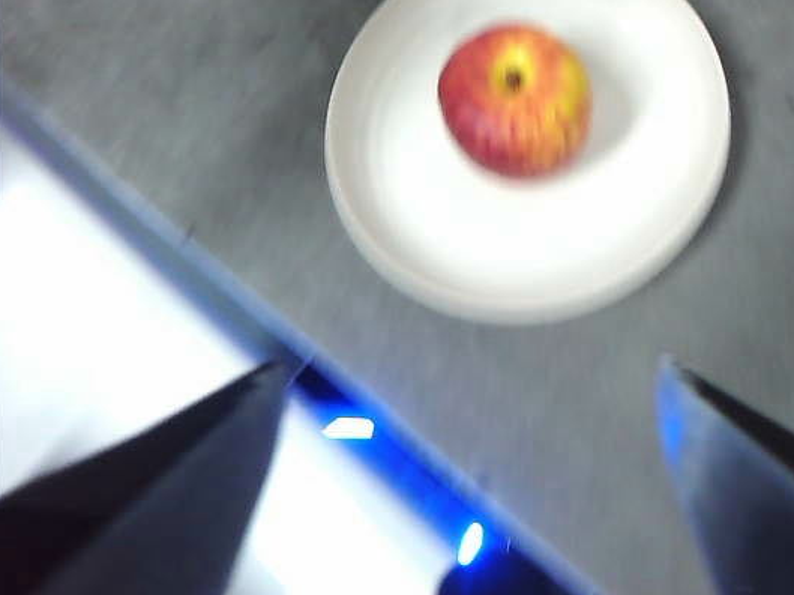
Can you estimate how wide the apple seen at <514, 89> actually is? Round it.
The apple seen at <514, 89>: about 7 cm.
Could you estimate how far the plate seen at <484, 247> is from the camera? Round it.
That's 35 cm.
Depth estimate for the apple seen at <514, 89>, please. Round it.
29 cm.
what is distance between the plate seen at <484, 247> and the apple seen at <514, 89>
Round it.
Just about 9 cm.
